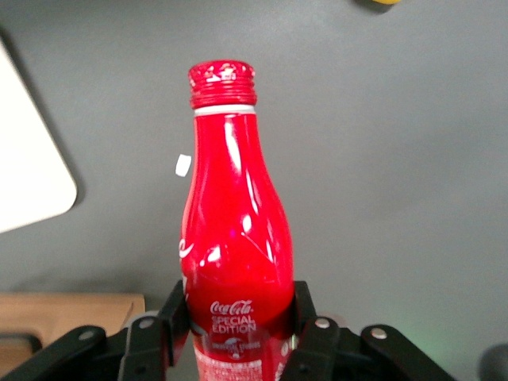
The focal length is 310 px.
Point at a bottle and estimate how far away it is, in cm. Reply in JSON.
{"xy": [235, 248], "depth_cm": 11.6}
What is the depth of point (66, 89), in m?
0.409
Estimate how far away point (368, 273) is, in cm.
54.9
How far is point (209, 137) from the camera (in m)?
0.117
